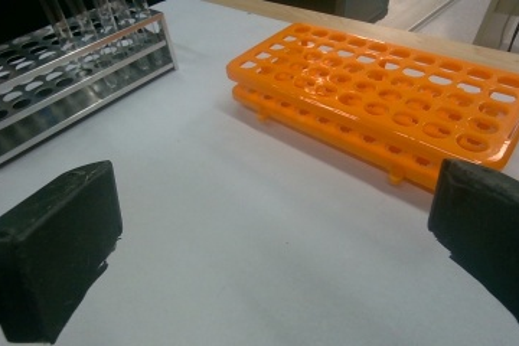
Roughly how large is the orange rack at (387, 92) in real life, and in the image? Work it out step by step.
Real span ~ 23.8 cm
Edge pixels: (226, 72), (516, 142)
Apparent span = sqrt((516 - 226)**2 + (142 - 72)**2) = 298 px
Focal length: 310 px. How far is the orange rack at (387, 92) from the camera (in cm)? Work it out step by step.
Depth = focal length * real span / apparent span = 310 * 23.8 / 298 = 24.8 cm
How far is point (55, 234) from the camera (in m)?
0.06
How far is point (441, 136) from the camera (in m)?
0.22
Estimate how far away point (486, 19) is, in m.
1.26
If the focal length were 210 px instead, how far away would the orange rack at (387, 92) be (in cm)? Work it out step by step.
Depth = focal length * real span / apparent span = 210 * 23.8 / 298 = 16.8 cm
